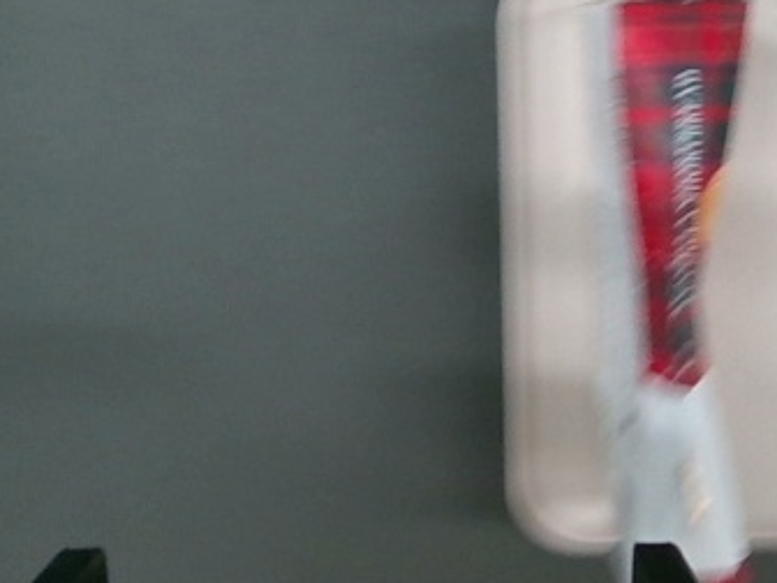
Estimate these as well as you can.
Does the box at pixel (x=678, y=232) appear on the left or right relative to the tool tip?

Right.

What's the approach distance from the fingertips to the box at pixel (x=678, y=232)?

119 millimeters.

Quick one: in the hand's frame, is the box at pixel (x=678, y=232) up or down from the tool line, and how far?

Up: 44 millimeters.

